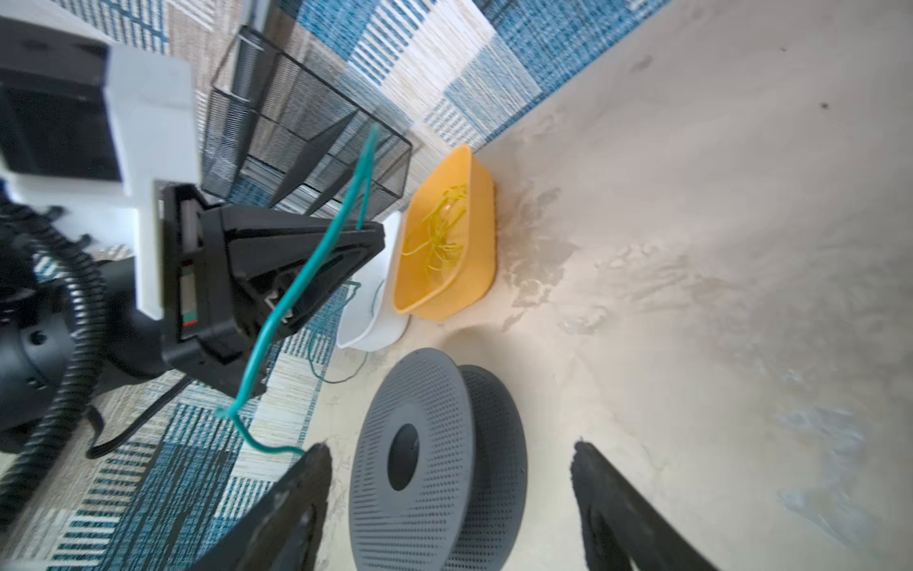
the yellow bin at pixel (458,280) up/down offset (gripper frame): 79 mm down
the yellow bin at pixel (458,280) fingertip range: 283 mm
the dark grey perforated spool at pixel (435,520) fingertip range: 194 mm
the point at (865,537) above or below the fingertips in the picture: below
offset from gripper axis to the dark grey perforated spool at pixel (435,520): 10 mm to the left, 176 mm down
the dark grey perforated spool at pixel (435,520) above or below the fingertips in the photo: below
